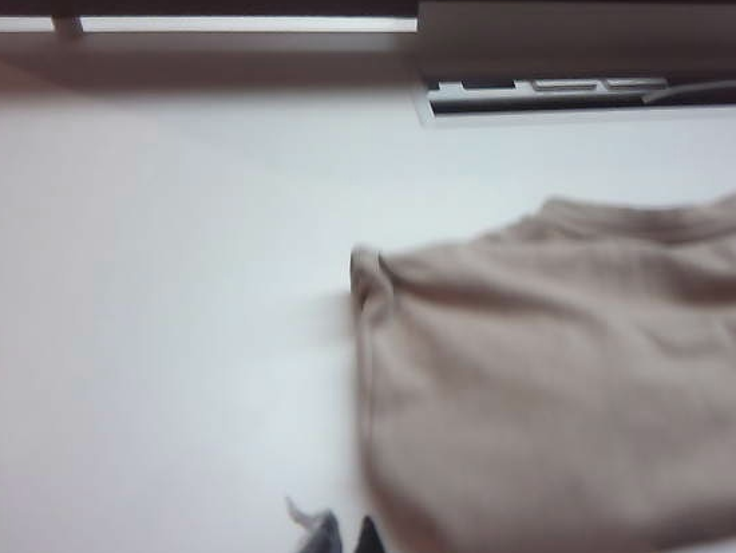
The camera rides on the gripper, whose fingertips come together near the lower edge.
fingertip-to-beige cloth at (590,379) lateral offset = Right: 111 millimeters.
forward distance from the gripper tips along the gripper's axis to the beige cloth = 210 millimeters.
